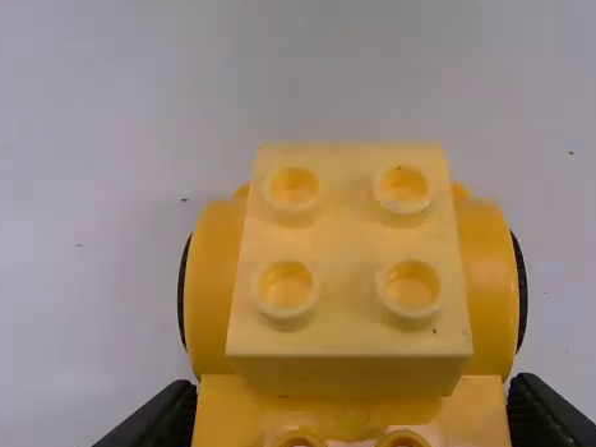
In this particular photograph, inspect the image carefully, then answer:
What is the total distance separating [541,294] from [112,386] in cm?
9.6

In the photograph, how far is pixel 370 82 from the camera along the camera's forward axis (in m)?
0.142

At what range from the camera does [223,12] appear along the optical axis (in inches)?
6.38

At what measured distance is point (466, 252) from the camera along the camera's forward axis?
8.0 cm

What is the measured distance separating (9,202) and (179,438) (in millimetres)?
83

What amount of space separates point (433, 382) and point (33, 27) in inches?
6.42

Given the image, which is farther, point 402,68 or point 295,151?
point 402,68

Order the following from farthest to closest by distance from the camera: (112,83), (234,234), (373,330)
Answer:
1. (112,83)
2. (234,234)
3. (373,330)

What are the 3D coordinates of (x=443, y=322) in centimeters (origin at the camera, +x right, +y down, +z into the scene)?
(2.0, 1.4, 6.7)

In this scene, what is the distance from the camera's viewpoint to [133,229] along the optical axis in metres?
0.126

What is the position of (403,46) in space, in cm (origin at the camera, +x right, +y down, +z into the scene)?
(3.2, -5.3, 14.8)

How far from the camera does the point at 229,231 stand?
3.48 inches

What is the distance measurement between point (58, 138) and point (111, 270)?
4.5 centimetres

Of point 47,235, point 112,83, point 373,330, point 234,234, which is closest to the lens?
point 373,330

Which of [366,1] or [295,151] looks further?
[366,1]

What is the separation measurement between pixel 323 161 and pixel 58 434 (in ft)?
0.258

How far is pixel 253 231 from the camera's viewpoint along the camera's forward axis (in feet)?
0.246

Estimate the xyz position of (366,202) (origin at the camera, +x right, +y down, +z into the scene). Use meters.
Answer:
(0.010, -0.003, 0.075)

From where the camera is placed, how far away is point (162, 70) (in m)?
0.152

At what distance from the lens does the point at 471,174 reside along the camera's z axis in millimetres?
125

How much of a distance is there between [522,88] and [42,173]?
133 mm

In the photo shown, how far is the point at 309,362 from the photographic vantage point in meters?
0.069

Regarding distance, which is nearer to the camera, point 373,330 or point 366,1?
point 373,330
